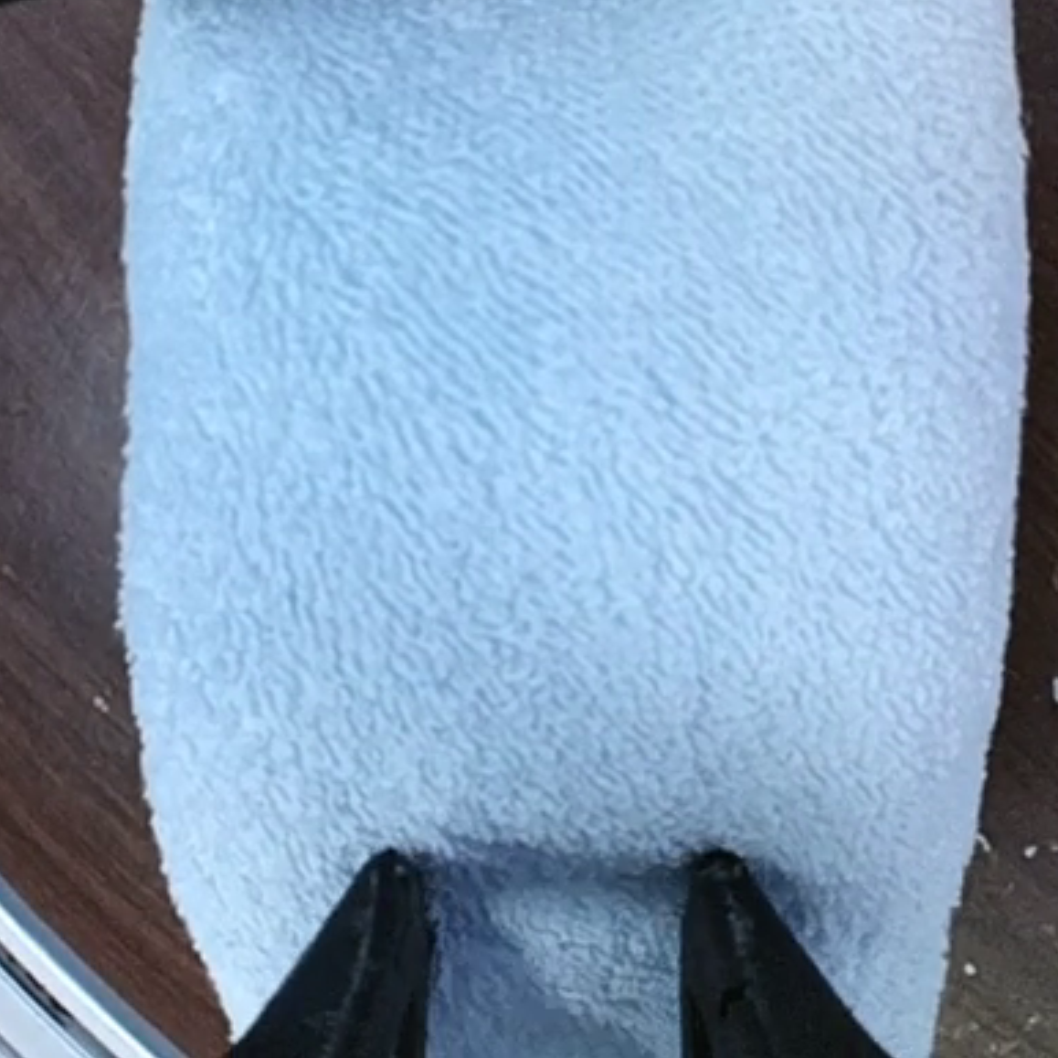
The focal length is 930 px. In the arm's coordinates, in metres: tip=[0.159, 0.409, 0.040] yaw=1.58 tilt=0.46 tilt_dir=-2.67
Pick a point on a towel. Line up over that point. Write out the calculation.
Towel: at (582, 294)
Spot straight below the gripper: (552, 898)
Error right in the image ≈ 0.006 m
Error up in the image ≈ 0.064 m
Image right, in the arm's axes = (cos(yaw), sin(yaw)) = (cos(1.58), sin(1.58)) = (-0.009, 1.000)
Image up, in the arm's axes = (-sin(yaw), cos(yaw)) = (-1.000, -0.009)
Move = error right × image right + error up × image up = 0.006 × (-0.009, 1.000) + 0.064 × (-1.000, -0.009) = (-0.064, 0.005) m
New position = tip + move = (0.159, 0.409) + (-0.064, 0.005) = (0.095, 0.414) m
Length of the move = √((-0.064)² + 0.005²) = 0.064 m
Lined up to begin with (within 0.02 m)? 0.064 ≥ 0.02, so no
